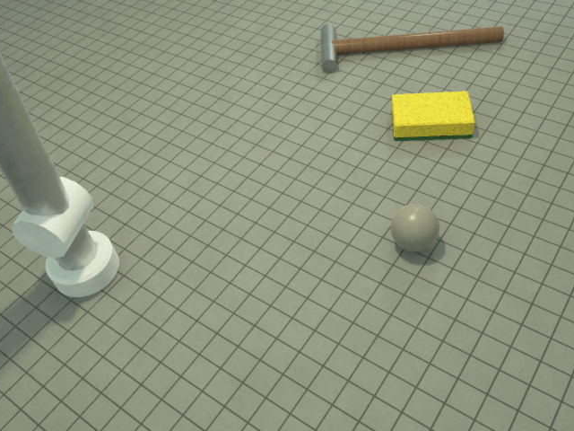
Which one is more in the foreground, the hammer at 399,42 or the ball at 414,227?
Answer: the ball
Give me the range from the camera to the sponge at 432,116.
Answer: 80.2 cm
Estimate the extra distance from the camera to the surface at 443,33 compared with the surface at 447,116.
Answer: 14.5 cm
distance from camera to the surface at 4,127?
Answer: 51.5 cm
need distance the ball at 414,227 to the hammer at 399,42
Answer: 42.7 cm
The surface at 337,310 is less than 30 cm from camera, true? Write 1 for yes and 0 for no.
Answer: 0
